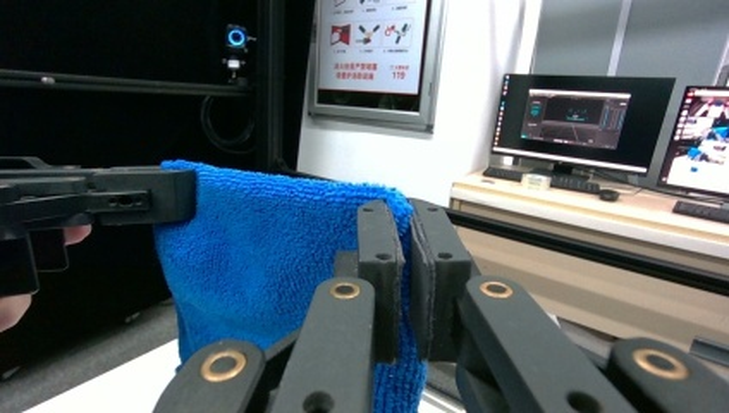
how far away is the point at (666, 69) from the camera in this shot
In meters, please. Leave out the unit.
1.48
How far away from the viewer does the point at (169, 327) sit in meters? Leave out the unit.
1.59
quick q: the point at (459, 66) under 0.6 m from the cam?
no
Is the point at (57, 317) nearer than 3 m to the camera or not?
yes
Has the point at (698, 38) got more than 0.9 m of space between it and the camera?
yes
